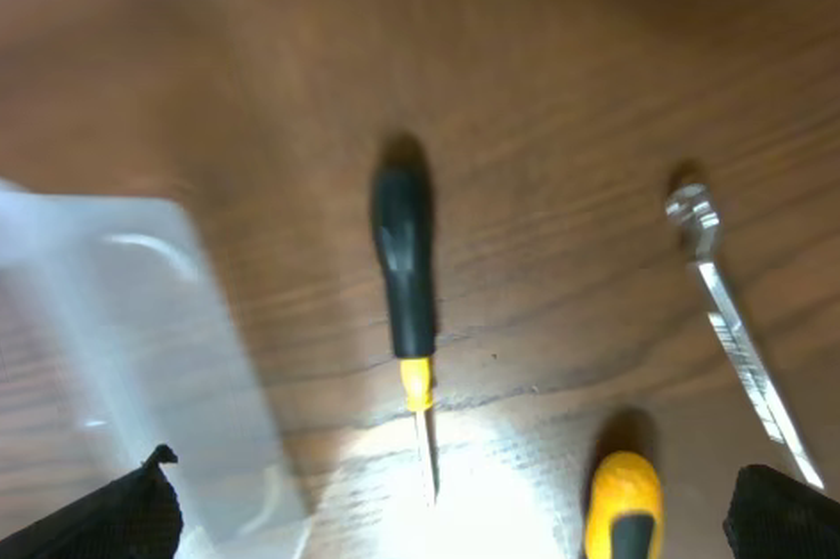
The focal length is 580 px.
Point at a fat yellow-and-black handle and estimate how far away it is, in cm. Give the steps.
Position in the image: (625, 506)
Opposite edges: (587, 533), (661, 543)
Size in pixels = √((661 - 587)² + (543 - 533)²) = 75 px
True size ≈ 2.9 cm
Depth = focal length · true size / size in pixels = 580 · 2.9 / 75 = 22.4 cm
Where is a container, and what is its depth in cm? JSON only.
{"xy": [64, 351], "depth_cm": 25.9}
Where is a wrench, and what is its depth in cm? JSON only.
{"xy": [693, 216], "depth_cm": 22.3}
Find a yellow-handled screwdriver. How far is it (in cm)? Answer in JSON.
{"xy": [401, 200], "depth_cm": 21.5}
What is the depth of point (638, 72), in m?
0.213
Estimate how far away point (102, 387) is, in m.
0.261
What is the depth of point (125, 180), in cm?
23.9
